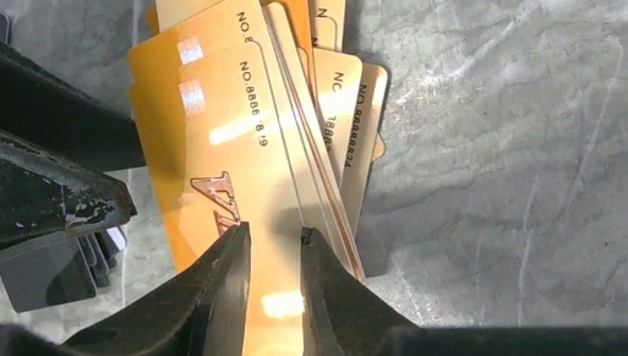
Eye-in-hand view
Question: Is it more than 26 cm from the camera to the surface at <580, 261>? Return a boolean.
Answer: False

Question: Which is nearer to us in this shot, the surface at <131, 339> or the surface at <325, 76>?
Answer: The surface at <131, 339>

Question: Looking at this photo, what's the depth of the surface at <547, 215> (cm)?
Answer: Roughly 13.6 cm

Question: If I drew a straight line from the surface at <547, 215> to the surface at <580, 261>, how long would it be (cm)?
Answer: Roughly 1.3 cm

